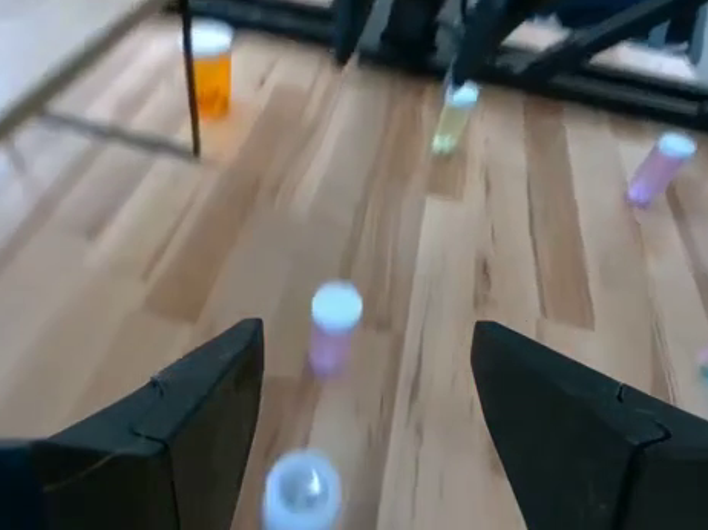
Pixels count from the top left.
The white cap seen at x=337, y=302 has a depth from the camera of 26.2 centimetres.
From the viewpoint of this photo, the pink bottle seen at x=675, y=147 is 39.1 centimetres away.
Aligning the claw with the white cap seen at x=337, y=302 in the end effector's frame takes 0.8 centimetres to the left and 5.6 centimetres down.
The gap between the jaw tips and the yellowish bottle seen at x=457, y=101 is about 34.9 centimetres.
